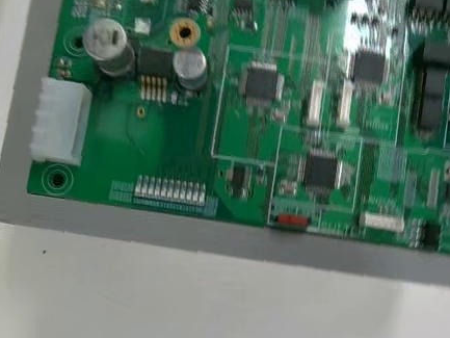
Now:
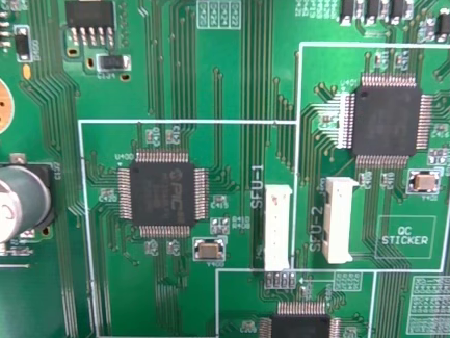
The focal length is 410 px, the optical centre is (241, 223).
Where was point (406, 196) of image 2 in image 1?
[378, 103]
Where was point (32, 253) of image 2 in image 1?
[188, 104]
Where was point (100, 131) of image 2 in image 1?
[236, 52]
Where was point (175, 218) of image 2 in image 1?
[265, 96]
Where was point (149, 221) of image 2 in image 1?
[252, 95]
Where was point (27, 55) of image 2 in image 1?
[211, 16]
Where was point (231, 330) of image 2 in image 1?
[284, 161]
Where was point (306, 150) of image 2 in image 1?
[331, 75]
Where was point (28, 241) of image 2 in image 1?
[188, 98]
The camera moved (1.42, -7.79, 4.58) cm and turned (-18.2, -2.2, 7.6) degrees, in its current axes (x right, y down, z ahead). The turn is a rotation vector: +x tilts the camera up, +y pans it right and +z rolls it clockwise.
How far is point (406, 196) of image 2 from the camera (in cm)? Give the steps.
Same point in image 1: (378, 103)
Lens distortion: small
Without the rotation = (378, 103) rotated by (18.2, 2.2, -7.6) degrees = (391, -85)
Disparity in y = -85 − 196 = -281 px
Pixels from centre = -85 − 223 = -308 px
Depth = (focal length × move down − pixels from centre × move ahead) / disparity = (410 × (-7.79) − (-308) × 4.58) / (-281) = (-3193.9 − (-1410.64)) / (-281) = -1783.26 / (-281) = 6.3 cm
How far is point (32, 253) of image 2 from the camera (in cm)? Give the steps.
Same point in image 1: (188, 104)
Lens distortion: small
Without the rotation = (188, 104) rotated by (18.2, 2.2, -7.6) degrees = (170, -47)
Disparity in y = -47 − 253 = -300 px
Pixels from centre = -47 − 223 = -270 px
Depth = (focal length × move down − pixels from centre × move ahead) / disparity = (410 × (-7.79) − (-270) × 4.58) / (-300) = (-3193.9 − (-1236.6)) / (-300) = -1957.3 / (-300) = 6.5 cm
